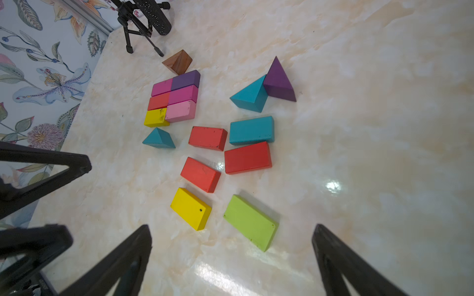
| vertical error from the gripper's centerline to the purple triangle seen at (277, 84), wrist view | Up 5.5 cm. |
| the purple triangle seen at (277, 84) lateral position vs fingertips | Right 5.6 cm. |
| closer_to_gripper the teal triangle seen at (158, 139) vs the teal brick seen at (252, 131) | The teal brick. |
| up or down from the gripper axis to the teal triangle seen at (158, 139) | Down. |
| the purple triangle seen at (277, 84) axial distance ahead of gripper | 15.6 cm. |
